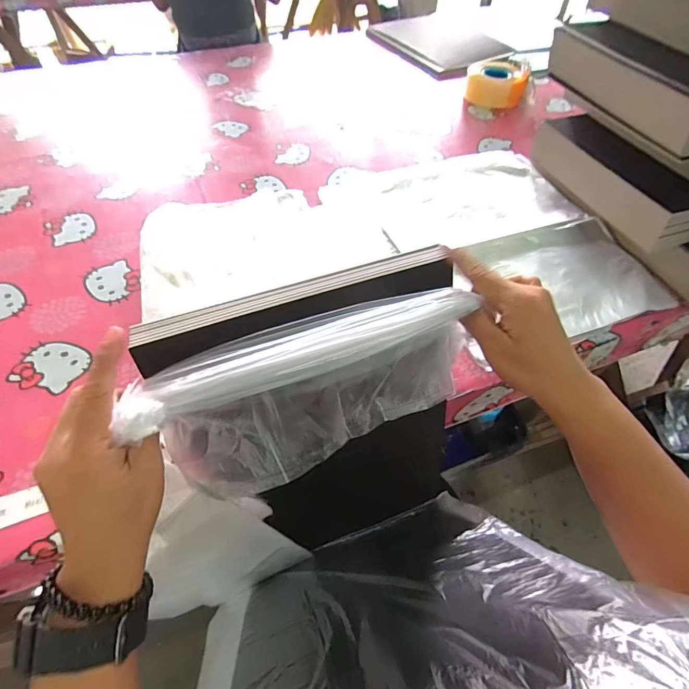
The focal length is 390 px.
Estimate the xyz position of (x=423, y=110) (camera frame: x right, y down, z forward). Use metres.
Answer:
(0.181, -0.537, 0.904)

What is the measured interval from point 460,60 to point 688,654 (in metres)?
1.260

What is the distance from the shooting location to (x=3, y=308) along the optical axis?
0.533 metres

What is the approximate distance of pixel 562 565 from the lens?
0.984ft

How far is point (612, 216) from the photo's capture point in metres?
0.564

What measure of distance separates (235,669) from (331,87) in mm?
1104

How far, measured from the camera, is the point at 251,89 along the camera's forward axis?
94.2 cm

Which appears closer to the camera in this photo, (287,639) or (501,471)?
(287,639)

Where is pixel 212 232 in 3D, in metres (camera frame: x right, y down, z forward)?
(-0.194, -0.165, 0.581)

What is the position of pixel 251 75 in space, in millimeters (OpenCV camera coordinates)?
(-236, -683, 1000)

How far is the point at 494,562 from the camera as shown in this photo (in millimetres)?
329

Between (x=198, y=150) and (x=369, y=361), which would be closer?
(x=369, y=361)

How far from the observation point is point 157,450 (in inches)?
10.01

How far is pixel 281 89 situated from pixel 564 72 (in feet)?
2.037

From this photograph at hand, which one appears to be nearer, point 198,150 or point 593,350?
point 593,350

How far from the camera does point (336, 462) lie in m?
0.728

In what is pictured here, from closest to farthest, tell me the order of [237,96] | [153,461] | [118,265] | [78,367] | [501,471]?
[153,461] → [78,367] → [118,265] → [237,96] → [501,471]

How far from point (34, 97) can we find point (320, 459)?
1.143 m

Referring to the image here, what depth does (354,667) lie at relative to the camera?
0.263 metres

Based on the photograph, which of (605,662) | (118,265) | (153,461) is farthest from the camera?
(118,265)

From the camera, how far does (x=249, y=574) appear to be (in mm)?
411

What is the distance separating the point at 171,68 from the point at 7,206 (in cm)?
63.1

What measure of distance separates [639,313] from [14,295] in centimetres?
85.1
